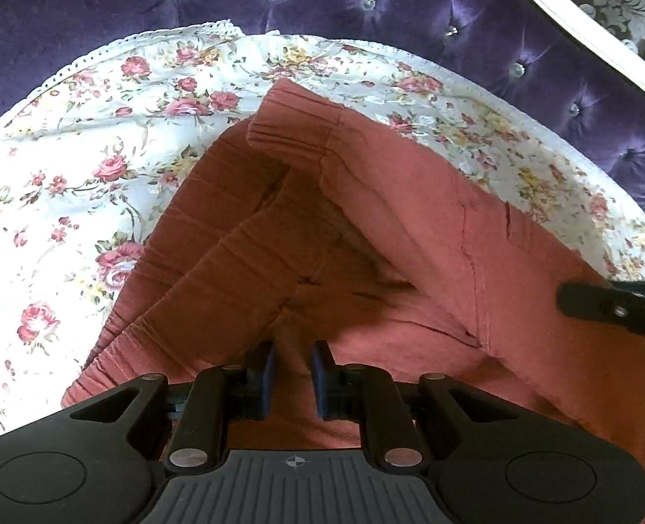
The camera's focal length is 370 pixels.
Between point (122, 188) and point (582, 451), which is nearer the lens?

point (582, 451)

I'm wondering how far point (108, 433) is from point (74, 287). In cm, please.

12.2

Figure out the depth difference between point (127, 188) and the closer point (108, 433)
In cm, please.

12.3

